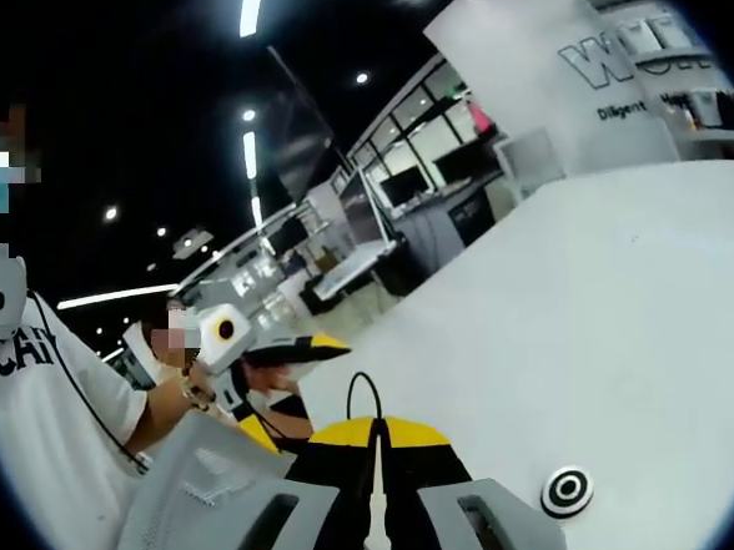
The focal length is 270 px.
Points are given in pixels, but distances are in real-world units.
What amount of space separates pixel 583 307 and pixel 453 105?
347.5 cm

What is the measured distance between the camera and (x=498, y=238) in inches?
25.63

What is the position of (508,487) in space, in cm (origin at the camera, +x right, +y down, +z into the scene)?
(11.6, 17.5, 14.2)

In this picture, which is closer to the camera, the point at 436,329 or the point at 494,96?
the point at 436,329

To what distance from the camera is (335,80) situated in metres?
2.676

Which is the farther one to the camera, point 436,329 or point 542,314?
point 436,329

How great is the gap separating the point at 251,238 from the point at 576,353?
5538 mm

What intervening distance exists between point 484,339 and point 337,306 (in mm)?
3678

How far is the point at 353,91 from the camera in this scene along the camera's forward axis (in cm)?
300.1

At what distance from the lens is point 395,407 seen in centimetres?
32.2

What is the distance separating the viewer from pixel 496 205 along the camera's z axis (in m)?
2.015

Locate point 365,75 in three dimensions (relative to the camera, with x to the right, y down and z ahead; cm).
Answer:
(-5.7, -258.3, 269.5)

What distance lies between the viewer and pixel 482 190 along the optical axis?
2.053 meters

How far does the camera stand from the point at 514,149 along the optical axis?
1.355m

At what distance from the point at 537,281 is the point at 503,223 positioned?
1.365 feet

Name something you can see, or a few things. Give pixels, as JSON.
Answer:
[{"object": "ring", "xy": [352, 393]}]

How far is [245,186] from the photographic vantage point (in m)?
3.707

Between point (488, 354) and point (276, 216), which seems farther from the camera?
point (276, 216)
